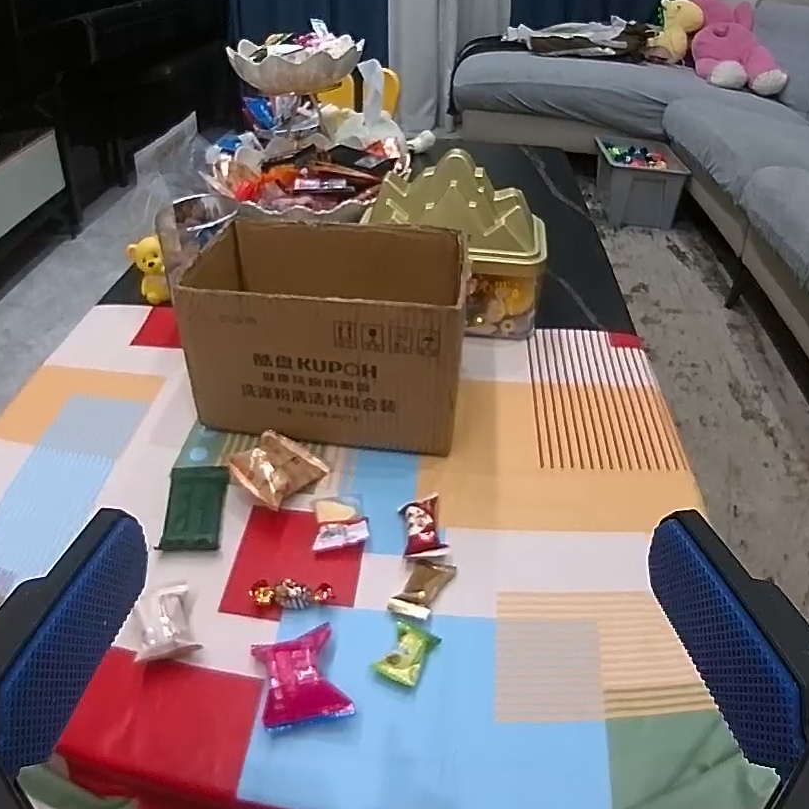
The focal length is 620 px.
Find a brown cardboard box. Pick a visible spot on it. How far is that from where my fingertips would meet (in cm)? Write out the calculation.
Where the fingertips would meet: at (403, 500), depth ≈ 12.9 cm
Brown cardboard box: at (325, 333), depth ≈ 47.3 cm
Ahead = object depth - fingertip depth = 47.3 - 12.9 = 34.4 cm
Right of the fingertips ≈ -5.7 cm
Down from the fingertips ≈ -3.4 cm
Straight-line distance = √(ahead² + right² + down²) = √(34.4² + (-5.7)² + (-3.4)²) = 35.0 cm
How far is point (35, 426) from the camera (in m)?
0.554
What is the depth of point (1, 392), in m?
1.227
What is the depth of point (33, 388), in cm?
60.6
